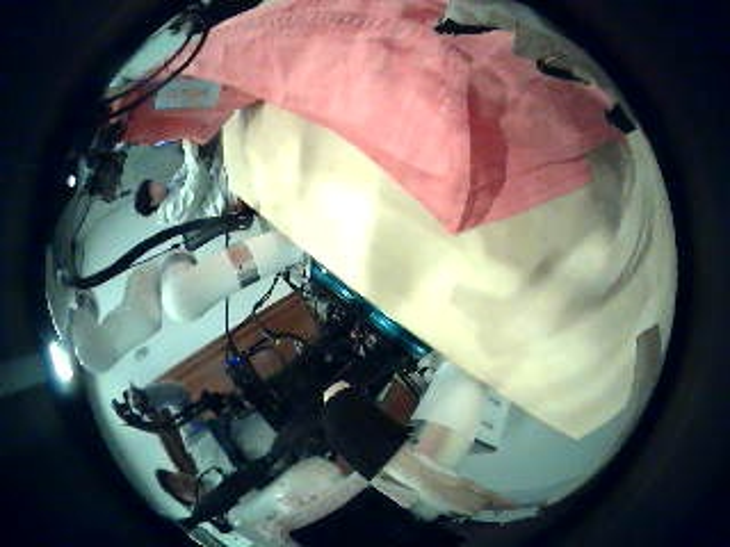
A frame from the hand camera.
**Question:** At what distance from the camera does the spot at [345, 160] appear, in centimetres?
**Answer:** Around 17.4 cm

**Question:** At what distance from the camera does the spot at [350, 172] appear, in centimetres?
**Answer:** Around 17.7 cm

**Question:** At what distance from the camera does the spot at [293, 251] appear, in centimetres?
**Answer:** Around 37.4 cm

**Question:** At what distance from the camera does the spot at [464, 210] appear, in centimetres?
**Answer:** Around 9.5 cm

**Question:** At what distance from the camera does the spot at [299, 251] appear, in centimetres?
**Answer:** Around 38.3 cm

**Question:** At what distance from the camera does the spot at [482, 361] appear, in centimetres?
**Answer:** Around 16.5 cm

